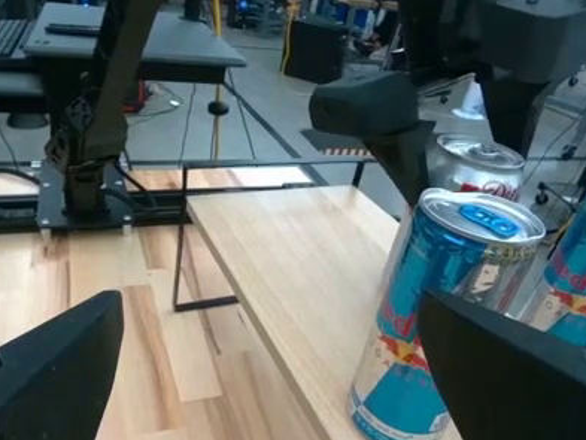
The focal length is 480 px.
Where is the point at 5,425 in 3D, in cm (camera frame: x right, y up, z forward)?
(-3.6, -2.6, 5.7)

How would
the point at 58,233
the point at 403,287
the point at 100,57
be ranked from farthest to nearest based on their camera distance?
1. the point at 58,233
2. the point at 100,57
3. the point at 403,287

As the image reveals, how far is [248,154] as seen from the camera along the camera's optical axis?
3050mm

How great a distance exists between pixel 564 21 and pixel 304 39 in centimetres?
459.2

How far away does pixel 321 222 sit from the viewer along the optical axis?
0.471 metres

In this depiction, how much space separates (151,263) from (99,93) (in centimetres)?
21.8

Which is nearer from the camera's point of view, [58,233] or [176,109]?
[58,233]

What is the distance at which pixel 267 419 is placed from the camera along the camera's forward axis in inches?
17.29

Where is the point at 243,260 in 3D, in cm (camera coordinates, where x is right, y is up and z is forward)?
(-4.1, -3.3, 39.5)

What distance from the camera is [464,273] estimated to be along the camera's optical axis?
0.693ft

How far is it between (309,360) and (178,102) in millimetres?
3562

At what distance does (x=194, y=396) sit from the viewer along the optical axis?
1.455ft

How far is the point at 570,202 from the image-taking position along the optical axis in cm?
289.4

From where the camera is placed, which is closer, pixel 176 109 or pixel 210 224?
pixel 210 224

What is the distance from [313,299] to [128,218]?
1.223 ft

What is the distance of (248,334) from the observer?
0.527 metres

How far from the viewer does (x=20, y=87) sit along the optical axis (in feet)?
2.984

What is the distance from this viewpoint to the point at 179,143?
2968 millimetres

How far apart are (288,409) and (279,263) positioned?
15.2cm

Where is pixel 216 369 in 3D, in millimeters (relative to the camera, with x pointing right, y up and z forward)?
(-76, -149, 476)

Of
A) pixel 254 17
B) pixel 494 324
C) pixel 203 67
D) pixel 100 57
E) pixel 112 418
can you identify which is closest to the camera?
pixel 494 324

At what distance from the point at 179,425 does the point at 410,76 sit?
0.333 m

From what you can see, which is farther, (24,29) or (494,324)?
(24,29)
